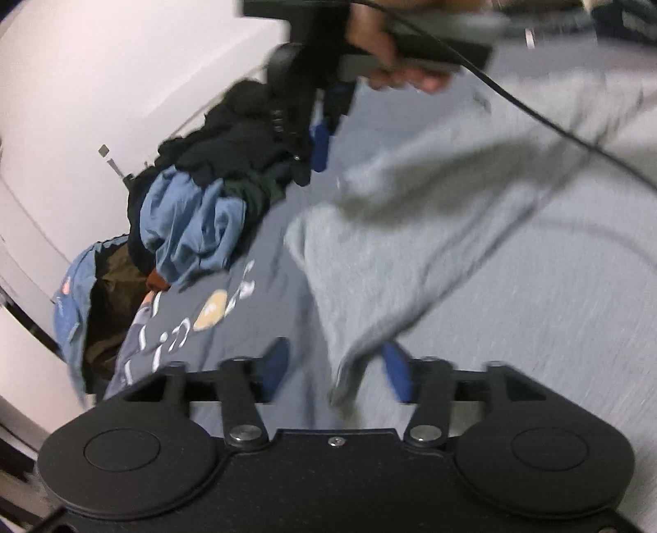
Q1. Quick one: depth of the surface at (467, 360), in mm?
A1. Its depth is about 149 mm.

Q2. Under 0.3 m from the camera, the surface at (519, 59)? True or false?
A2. False

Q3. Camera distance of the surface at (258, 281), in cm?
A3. Depth: 33 cm.

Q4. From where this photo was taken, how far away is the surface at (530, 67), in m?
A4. Estimated at 0.40 m.

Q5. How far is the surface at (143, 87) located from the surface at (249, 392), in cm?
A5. Straight line: 180 cm.

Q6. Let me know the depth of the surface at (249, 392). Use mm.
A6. I'd estimate 79 mm.

